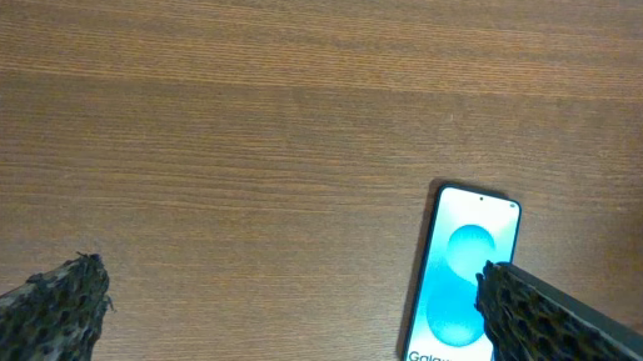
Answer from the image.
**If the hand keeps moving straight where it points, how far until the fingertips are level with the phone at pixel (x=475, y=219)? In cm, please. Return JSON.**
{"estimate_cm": 21.0}

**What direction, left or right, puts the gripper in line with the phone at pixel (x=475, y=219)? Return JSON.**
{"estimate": "right"}

